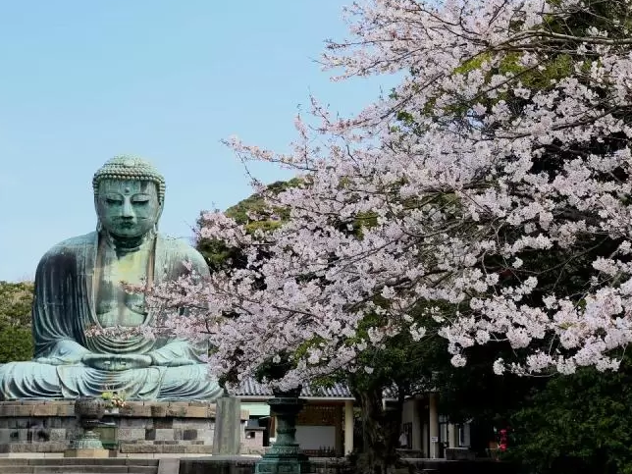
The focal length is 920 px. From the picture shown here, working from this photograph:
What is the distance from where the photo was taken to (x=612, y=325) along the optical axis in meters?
6.09

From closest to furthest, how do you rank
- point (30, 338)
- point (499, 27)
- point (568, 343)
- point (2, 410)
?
point (568, 343) < point (499, 27) < point (2, 410) < point (30, 338)

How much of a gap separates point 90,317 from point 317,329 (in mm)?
13683

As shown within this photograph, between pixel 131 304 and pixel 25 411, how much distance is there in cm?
362

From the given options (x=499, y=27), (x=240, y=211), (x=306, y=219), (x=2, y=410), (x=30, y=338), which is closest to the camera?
(x=499, y=27)

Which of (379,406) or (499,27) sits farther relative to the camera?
(379,406)

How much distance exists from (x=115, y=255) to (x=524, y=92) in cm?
1536

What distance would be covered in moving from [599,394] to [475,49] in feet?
10.1

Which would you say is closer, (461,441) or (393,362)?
(393,362)

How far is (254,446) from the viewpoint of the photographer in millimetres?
29936

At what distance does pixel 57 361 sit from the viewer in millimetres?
20374

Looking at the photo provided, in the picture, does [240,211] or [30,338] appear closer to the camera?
[240,211]

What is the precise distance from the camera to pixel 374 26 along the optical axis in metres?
8.53

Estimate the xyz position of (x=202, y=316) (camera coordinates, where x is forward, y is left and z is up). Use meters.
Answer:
(10.71, 1.31, -0.92)

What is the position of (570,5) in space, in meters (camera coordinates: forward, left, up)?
(9.36, -2.64, 2.40)

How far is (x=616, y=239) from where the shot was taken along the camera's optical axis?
817 centimetres

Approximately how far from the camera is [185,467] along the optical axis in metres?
14.4

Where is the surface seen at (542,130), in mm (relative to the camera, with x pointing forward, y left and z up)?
(7681, -1914, 905)

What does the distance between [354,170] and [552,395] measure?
9.89 ft

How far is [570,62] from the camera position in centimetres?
910

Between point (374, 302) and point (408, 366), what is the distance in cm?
110

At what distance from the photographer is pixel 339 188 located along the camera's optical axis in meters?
9.21

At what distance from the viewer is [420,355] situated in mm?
9618
